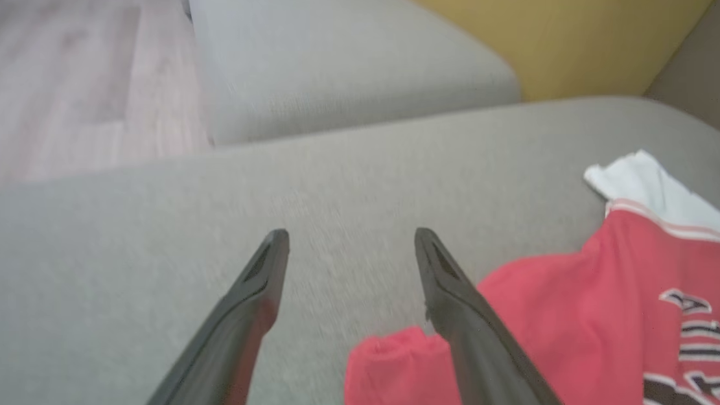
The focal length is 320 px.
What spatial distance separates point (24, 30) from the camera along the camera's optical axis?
1.361 metres

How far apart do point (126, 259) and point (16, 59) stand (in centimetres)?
164.8

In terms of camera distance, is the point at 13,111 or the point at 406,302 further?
the point at 13,111

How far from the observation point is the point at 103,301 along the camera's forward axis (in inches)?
7.39

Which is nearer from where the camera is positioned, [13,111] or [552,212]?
[552,212]

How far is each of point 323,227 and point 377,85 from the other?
338mm

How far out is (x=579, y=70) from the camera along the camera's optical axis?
1.963 ft

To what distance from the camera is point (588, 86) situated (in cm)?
61.3

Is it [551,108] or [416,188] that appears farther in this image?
[551,108]

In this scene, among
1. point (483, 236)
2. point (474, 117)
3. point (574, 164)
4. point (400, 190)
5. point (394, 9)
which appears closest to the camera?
point (483, 236)

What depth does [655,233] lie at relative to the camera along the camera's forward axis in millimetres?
240

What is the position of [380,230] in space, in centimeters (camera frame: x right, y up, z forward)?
(1.6, -2.2, 24.4)

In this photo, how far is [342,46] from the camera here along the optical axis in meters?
0.545

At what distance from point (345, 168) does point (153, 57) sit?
137.4 centimetres

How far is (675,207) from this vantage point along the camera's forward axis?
11.61 inches

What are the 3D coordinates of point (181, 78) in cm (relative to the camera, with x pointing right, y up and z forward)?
(-66.0, 46.2, 115.7)

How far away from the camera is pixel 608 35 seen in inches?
21.77

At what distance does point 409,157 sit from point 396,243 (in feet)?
0.374

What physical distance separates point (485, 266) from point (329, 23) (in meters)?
0.568

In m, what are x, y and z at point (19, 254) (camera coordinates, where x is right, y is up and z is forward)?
(-0.244, -0.037, 0.208)

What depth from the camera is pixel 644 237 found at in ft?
0.770

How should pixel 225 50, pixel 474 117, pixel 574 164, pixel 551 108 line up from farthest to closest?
pixel 225 50 → pixel 551 108 → pixel 474 117 → pixel 574 164

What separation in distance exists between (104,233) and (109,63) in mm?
1368
